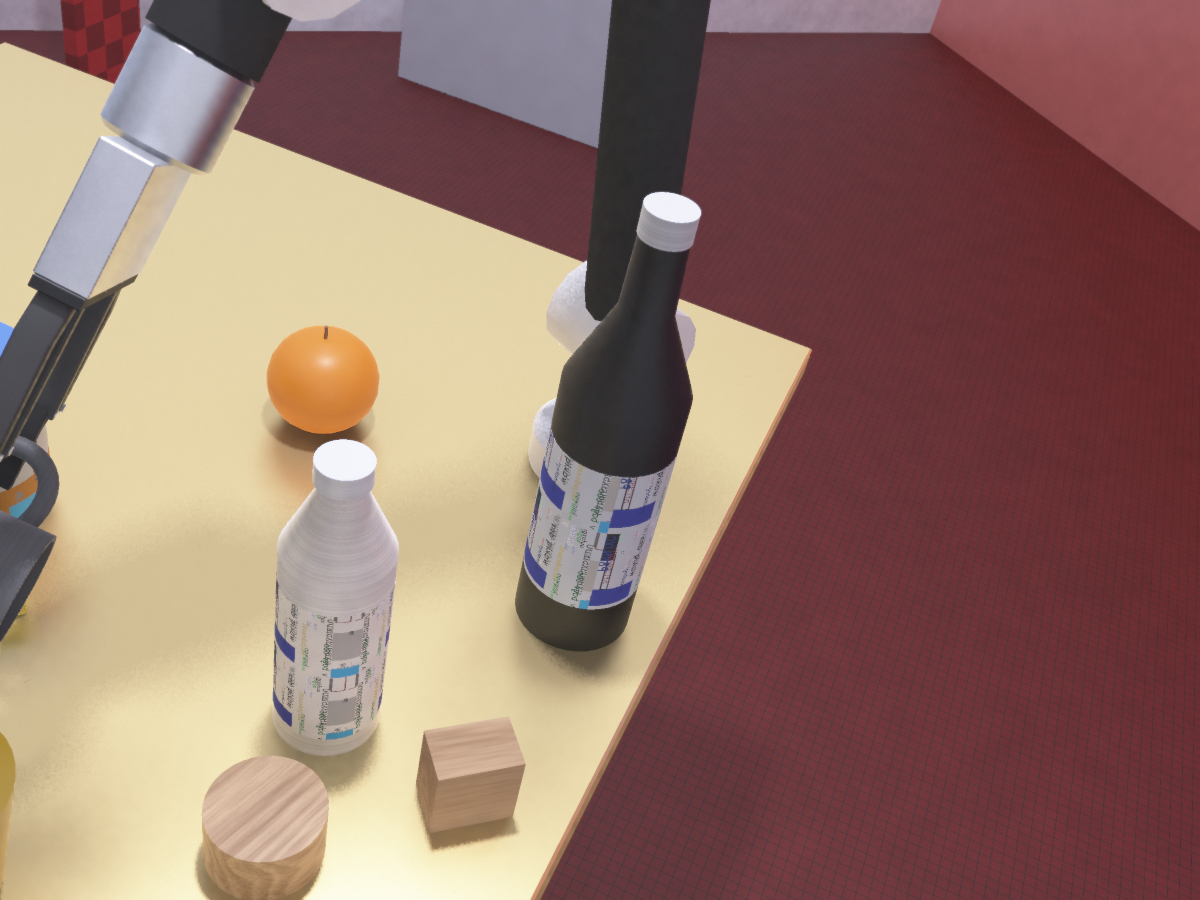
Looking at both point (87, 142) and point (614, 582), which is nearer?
point (614, 582)

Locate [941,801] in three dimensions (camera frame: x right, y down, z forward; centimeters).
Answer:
(48.3, 49.8, 177.1)

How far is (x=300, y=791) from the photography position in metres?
0.643

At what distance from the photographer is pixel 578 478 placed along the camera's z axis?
0.710m

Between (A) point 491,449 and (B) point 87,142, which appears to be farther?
(B) point 87,142

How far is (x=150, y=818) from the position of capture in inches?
25.81

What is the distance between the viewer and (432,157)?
2.930 m

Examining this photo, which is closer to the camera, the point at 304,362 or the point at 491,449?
the point at 304,362

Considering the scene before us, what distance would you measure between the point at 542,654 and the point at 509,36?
252.5 centimetres

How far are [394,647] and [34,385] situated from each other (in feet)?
0.996

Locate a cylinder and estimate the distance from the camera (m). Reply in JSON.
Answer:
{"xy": [264, 827], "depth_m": 0.624}

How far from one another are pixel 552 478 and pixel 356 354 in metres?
0.224

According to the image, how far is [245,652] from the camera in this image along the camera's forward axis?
0.748 m

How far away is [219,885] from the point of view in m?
0.632

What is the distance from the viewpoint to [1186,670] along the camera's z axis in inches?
81.55

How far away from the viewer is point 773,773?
5.755 ft

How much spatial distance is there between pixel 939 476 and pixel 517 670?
5.647ft

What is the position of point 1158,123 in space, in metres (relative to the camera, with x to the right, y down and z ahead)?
(1.555, -0.909, 3.484)
